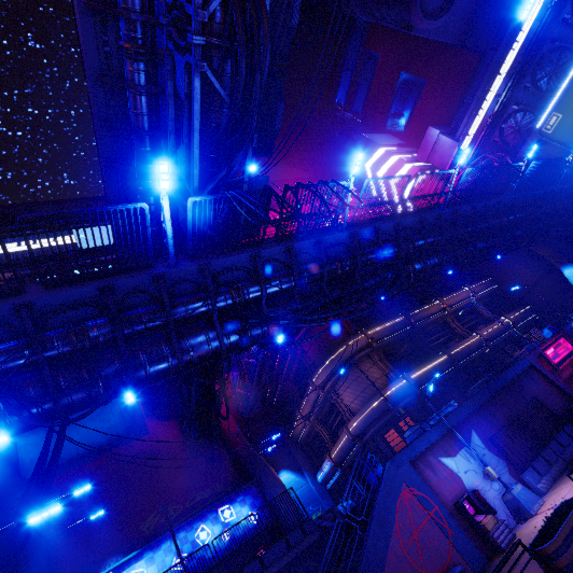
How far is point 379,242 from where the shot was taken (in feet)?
52.8

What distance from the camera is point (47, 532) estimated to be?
21356 millimetres

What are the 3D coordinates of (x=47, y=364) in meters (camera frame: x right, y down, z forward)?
(-6.81, 2.26, 10.04)

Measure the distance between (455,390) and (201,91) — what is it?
86.3 ft

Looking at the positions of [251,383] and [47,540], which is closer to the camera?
[47,540]

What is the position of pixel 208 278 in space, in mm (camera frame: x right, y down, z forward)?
(-2614, -248, 11728)

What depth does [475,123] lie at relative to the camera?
37.6 m

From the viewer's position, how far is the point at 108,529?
72.0 feet

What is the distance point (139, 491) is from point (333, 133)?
199 ft

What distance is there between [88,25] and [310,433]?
3220cm

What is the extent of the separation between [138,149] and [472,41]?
49761 mm

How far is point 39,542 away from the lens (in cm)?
1966

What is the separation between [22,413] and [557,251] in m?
37.8

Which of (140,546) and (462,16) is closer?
(140,546)

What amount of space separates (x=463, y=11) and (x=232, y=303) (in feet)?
166

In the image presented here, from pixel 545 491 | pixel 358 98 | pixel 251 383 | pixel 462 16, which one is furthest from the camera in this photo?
pixel 358 98

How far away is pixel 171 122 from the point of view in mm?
12319

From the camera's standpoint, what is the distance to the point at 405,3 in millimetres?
34963

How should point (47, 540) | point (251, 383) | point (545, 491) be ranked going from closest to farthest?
point (545, 491) → point (47, 540) → point (251, 383)

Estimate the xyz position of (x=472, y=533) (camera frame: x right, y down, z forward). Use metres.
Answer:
(7.40, 9.84, 13.20)

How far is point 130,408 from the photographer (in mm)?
28264

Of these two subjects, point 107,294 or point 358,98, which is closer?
point 107,294

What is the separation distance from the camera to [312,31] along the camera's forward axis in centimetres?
6555
